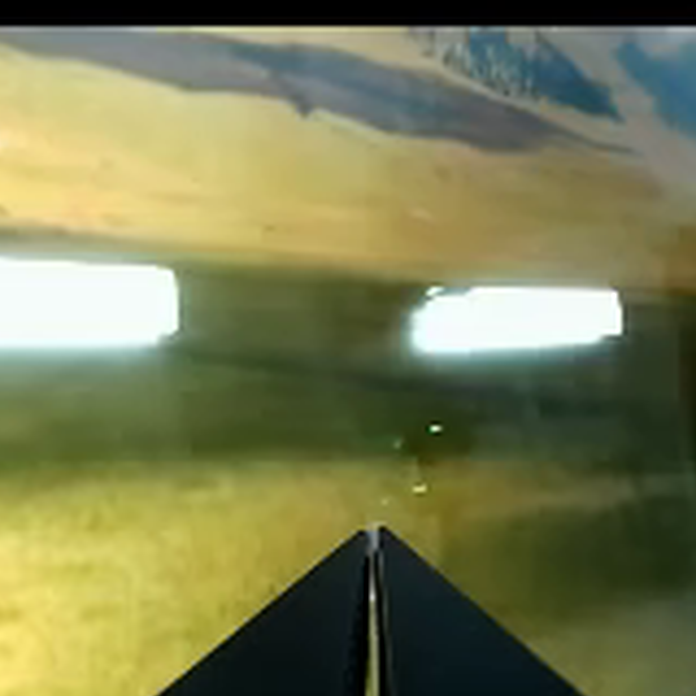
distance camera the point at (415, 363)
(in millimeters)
584

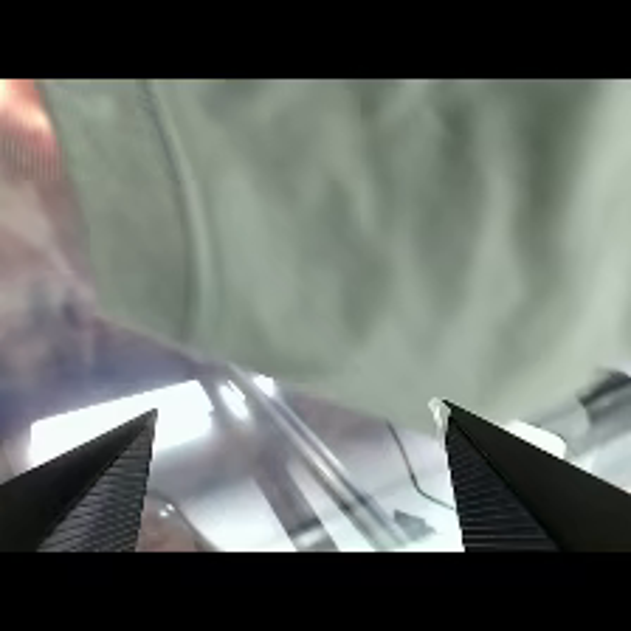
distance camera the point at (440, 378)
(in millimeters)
368

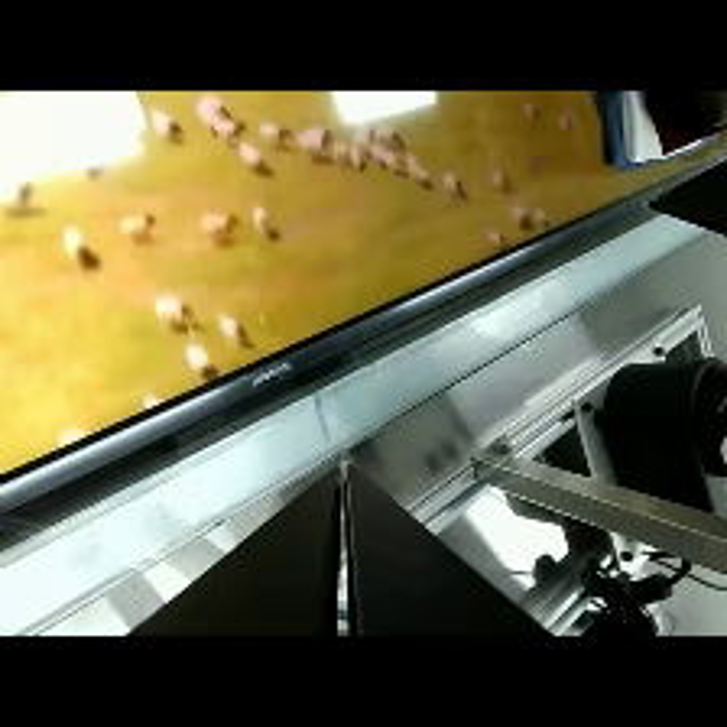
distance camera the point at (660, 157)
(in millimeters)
700

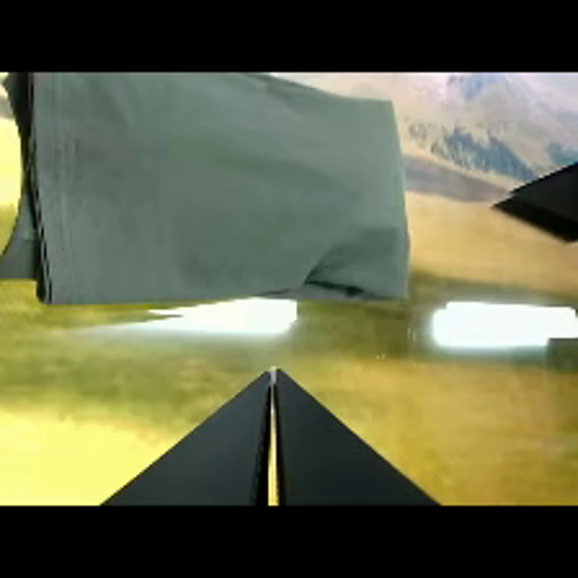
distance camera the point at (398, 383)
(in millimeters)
593

